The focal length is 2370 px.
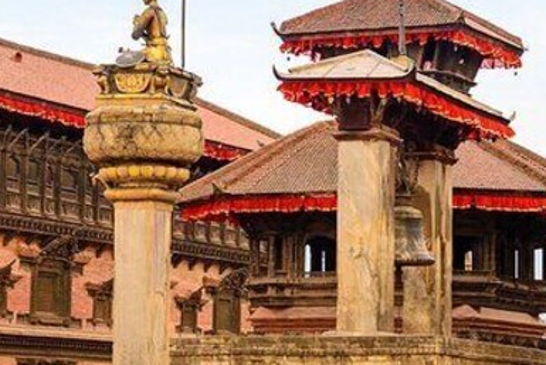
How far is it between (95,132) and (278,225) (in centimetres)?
2158

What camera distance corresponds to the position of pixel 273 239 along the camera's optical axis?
54169mm

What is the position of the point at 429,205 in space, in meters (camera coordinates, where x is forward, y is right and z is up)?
(39.63, 2.61, -0.38)

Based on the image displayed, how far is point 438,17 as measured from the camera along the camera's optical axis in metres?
52.6

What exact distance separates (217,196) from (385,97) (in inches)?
654

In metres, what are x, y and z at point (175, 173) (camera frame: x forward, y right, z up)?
(32.58, -1.34, 0.12)

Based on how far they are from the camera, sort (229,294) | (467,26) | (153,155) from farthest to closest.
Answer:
(229,294) > (467,26) > (153,155)

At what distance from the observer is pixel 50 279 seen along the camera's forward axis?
2271 inches

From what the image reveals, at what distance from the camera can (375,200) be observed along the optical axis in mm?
36699

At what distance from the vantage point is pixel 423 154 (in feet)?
130

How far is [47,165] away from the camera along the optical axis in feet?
187

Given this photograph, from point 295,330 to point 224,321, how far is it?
1367cm

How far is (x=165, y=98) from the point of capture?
32.7 metres

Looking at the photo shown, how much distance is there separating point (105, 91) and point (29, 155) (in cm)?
2339

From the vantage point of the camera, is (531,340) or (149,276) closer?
(149,276)

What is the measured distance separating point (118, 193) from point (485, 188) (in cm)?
2140

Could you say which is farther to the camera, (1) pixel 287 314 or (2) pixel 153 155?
(1) pixel 287 314

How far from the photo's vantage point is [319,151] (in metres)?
54.2

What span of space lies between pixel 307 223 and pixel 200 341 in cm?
1601

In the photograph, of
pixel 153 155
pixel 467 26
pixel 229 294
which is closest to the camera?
pixel 153 155

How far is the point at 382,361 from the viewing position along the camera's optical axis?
1442 inches

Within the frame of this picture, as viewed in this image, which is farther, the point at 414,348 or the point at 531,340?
the point at 531,340

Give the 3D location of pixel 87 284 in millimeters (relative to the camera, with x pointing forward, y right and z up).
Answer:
(59247, -4621, -2540)
